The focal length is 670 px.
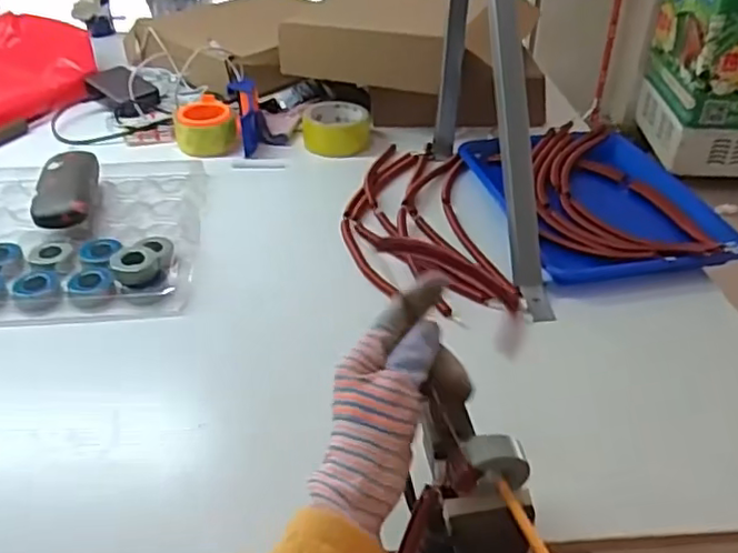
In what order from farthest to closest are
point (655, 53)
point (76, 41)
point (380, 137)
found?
point (655, 53) → point (76, 41) → point (380, 137)

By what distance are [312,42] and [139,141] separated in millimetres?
293

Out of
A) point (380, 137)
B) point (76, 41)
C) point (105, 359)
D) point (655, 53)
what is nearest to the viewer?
point (105, 359)

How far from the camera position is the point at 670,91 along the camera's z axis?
225.5 centimetres

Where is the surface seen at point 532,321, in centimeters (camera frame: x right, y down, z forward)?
(16.6, 4.6, 68.2)

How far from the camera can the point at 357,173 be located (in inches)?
38.18

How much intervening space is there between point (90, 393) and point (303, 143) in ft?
1.48

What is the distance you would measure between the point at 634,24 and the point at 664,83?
16.36 inches

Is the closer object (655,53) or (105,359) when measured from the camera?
(105,359)

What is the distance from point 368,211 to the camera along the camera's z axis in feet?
2.71

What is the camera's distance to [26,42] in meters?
1.19

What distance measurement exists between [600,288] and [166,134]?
664 mm

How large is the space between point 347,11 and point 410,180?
0.32m

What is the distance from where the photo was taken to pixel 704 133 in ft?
7.11

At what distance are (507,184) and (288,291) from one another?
0.40 meters

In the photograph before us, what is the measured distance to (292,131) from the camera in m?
1.01

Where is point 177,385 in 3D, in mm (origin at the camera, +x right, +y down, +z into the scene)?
(-269, 154, 944)

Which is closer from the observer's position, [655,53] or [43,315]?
[43,315]

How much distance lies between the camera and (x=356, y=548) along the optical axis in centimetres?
36.8

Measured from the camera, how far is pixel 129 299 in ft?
2.24

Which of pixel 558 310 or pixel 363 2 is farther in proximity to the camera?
pixel 363 2

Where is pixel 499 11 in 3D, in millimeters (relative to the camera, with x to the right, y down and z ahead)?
(133, -270, 685)

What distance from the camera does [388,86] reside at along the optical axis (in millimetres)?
1016
